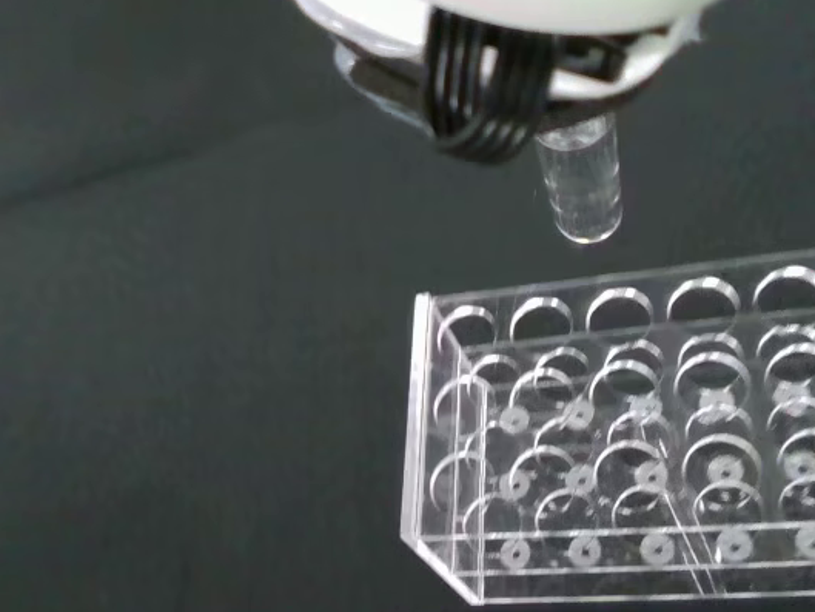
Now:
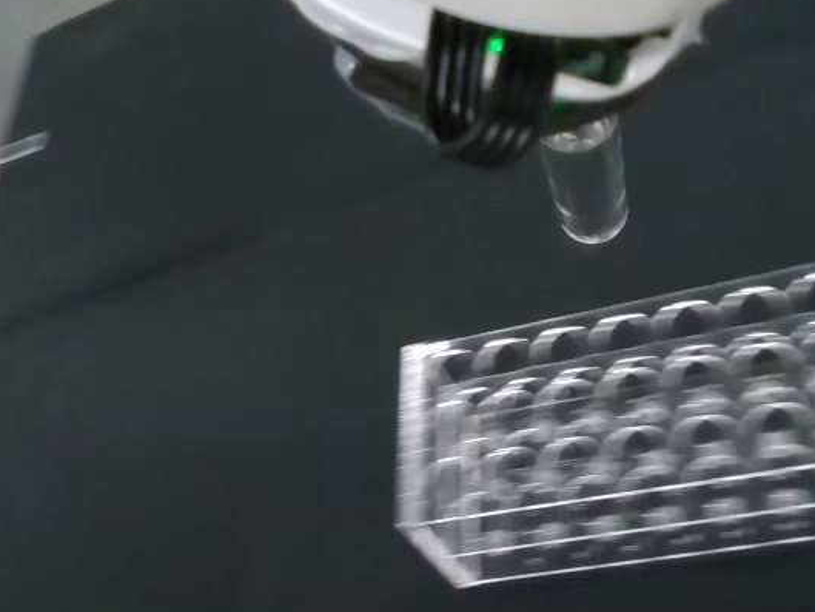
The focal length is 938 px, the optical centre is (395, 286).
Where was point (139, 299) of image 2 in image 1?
[89, 207]
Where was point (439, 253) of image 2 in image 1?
[455, 179]
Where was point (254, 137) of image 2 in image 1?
[241, 22]
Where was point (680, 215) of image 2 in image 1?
[763, 152]
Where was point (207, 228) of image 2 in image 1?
[176, 128]
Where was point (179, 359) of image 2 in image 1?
[131, 284]
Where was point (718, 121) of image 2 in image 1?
out of view
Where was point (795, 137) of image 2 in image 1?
out of view
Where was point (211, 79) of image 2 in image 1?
out of view
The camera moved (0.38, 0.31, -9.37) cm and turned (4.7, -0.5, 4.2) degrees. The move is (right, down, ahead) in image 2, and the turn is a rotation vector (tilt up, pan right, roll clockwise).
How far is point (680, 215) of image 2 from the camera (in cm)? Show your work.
In image 1: (763, 152)
Lens distortion: small
Corrected for the turn = (763, 152) rotated by (-4.7, 0.5, -4.2) degrees = (761, 203)
Disparity in x = 761 − 680 = 81 px
Pixels from centre = 761 − 395 = 366 px
Depth = (focal length × move right − pixels from centre × move ahead) ÷ disparity = (938 × 0.38 − 366 × (-9.37)) ÷ 81 = (356.44 − (-3429.42)) ÷ 81 = 3785.86 ÷ 81 = 46.7 cm
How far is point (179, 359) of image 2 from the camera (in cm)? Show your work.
In image 1: (131, 284)
Lens distortion: small
Corrected for the turn = (131, 284) rotated by (-4.7, 0.5, -4.2) degrees = (142, 380)
Disparity in x = 142 − 179 = -37 px
Pixels from centre = 142 − 395 = -253 px
Depth = (focal length × move right − pixels from centre × move ahead) ÷ disparity = (938 × 0.38 − (-253) × (-9.37)) ÷ (-37) = (356.44 − 2370.61) ÷ (-37) = -2014.17 ÷ (-37) = 54.4 cm
